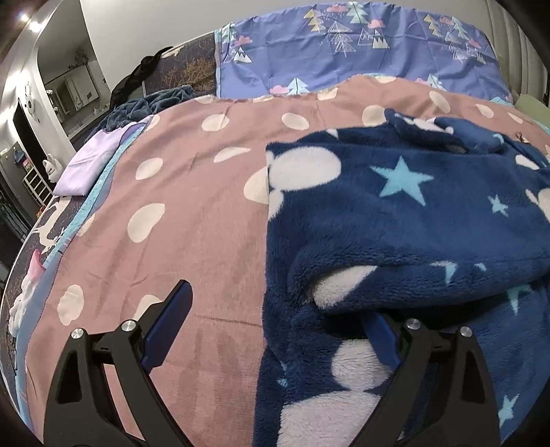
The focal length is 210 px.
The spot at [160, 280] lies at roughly 17.3cm from the camera.
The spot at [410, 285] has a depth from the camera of 7.2cm.
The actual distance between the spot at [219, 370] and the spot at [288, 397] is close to 5.2cm.
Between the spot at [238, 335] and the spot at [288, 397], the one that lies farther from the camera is the spot at [238, 335].
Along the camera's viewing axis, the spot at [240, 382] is 9.8cm out.
